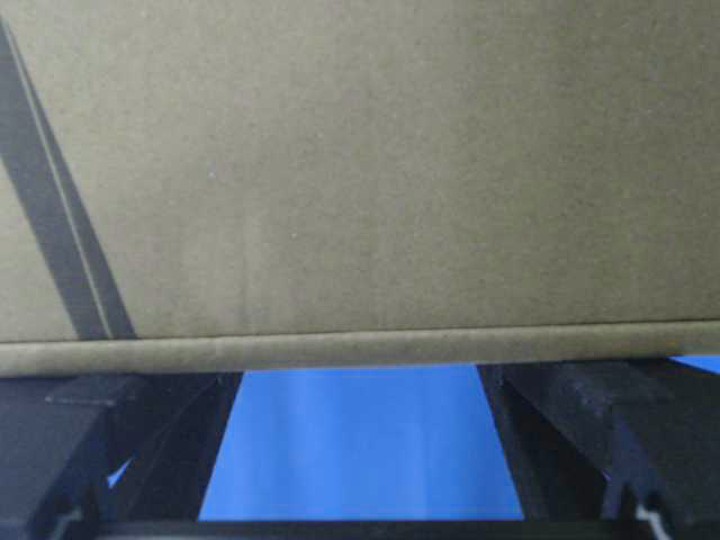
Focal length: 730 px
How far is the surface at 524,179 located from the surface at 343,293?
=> 27mm.
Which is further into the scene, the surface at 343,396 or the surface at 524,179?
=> The surface at 343,396.
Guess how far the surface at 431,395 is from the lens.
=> 492mm.
